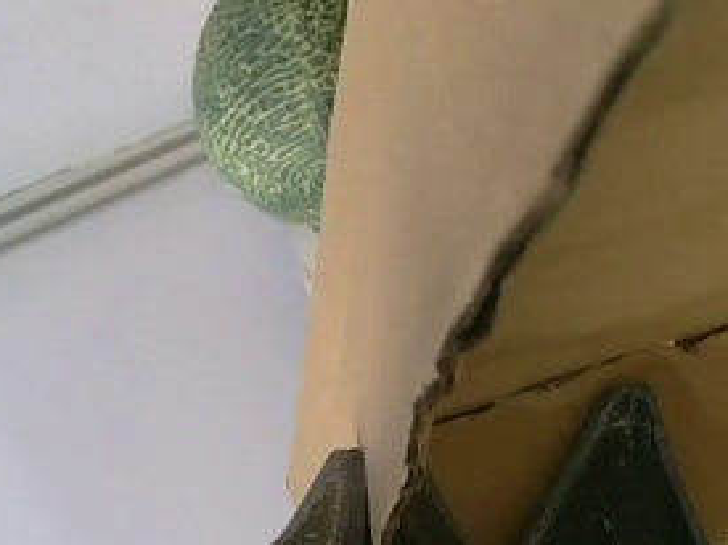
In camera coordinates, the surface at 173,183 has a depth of 87.3 cm.
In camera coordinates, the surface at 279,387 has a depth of 82.5 cm.
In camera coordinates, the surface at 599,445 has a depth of 25.8 cm.
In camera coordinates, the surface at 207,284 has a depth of 84.7 cm.
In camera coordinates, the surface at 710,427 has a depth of 26.5 cm.
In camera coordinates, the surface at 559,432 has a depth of 26.0 cm.
